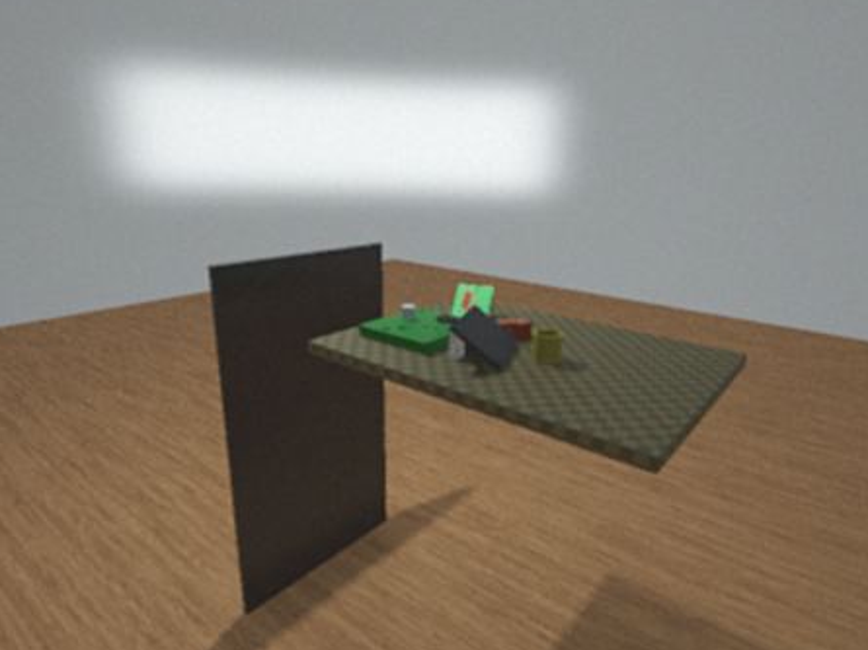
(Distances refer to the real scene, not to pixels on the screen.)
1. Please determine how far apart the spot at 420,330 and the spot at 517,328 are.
22.0 centimeters
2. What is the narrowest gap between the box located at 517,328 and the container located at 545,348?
10.3 centimeters
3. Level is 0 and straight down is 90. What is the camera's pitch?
17°
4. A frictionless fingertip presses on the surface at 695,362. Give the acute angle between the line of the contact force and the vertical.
0°
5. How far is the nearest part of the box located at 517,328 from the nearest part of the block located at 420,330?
4.0 centimeters
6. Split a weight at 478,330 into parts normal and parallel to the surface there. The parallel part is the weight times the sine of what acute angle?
35°
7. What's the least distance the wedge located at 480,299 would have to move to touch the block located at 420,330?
4.1 centimeters
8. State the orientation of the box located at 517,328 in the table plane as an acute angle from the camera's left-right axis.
11°
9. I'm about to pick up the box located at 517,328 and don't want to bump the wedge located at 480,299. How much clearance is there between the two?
11.4 centimeters
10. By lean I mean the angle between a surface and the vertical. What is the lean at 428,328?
89°
